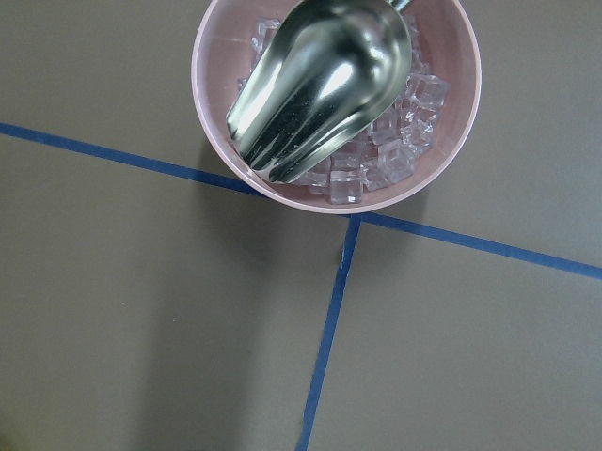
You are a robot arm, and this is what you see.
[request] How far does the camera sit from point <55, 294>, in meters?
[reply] About 0.380 meters from the camera.
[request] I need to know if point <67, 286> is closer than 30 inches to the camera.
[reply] Yep.
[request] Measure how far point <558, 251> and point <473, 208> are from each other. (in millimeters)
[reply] I get 85 millimeters.
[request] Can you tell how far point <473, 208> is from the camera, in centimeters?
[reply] Roughly 39.2 centimeters from the viewpoint.
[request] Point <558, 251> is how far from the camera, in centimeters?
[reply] Around 39.0 centimeters.
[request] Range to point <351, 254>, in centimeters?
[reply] Point <351, 254> sits about 38.7 centimeters away.
